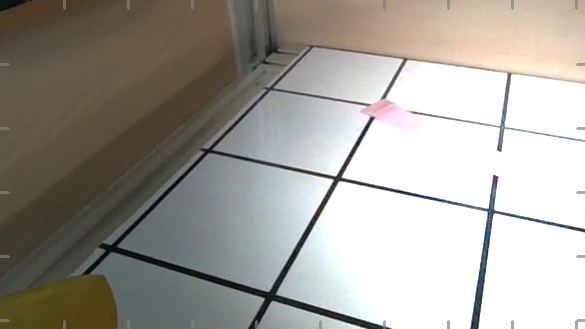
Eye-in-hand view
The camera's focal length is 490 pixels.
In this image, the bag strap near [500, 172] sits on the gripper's right.
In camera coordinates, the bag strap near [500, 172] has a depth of 33.1 cm.
